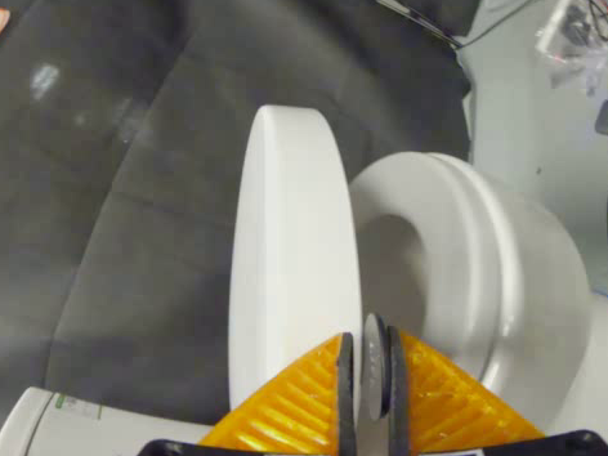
Find the distance between point (x=255, y=9) and the camera. I need it in mm. Approximately 826 millimetres.
Which is nearer to us in this shot, point (x=325, y=110) or point (x=287, y=349)? Point (x=287, y=349).
Guess how far point (x=68, y=30) is from the lens. I need it in mm. Approximately 657 millimetres.
Depth to point (x=504, y=47), please. I need it in mm. Approximately 896 millimetres.
